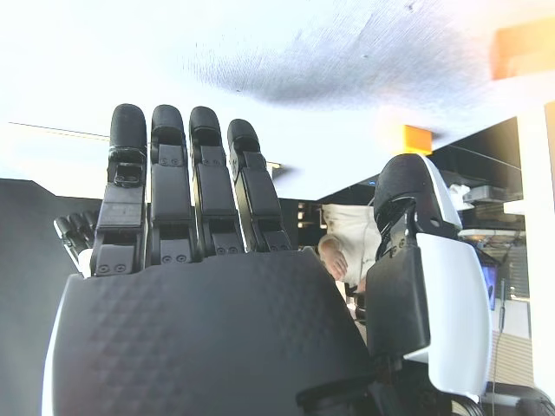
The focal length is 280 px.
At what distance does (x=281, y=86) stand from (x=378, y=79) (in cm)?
5.6

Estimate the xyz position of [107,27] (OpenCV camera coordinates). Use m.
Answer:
(-0.078, -0.089, 0.119)

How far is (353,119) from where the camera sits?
0.671 feet

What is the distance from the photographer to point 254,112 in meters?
0.195

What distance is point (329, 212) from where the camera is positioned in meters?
1.342

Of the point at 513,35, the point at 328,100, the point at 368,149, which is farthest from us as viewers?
the point at 368,149

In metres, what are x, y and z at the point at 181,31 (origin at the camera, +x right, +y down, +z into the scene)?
(-0.045, -0.088, 0.123)

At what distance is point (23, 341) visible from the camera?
0.508 metres

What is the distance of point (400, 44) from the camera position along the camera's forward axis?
5.03 inches

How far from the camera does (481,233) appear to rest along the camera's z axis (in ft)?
4.216

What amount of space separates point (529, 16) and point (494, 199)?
3.324 feet

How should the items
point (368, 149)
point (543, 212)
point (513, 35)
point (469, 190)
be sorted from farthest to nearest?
point (469, 190) > point (543, 212) > point (368, 149) > point (513, 35)

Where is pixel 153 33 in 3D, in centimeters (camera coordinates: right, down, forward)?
(-5.8, -8.9, 12.4)

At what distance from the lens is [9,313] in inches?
19.65

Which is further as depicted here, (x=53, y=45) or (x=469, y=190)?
(x=469, y=190)

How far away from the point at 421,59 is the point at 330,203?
1198mm

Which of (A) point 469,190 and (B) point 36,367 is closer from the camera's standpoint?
(B) point 36,367

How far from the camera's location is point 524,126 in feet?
1.360

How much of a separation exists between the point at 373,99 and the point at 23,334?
2.339 feet

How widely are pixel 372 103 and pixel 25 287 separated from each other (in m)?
0.681

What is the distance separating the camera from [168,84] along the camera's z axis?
16.2 cm

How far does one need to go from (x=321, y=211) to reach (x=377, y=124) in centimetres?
117.9

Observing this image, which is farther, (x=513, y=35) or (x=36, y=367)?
(x=36, y=367)
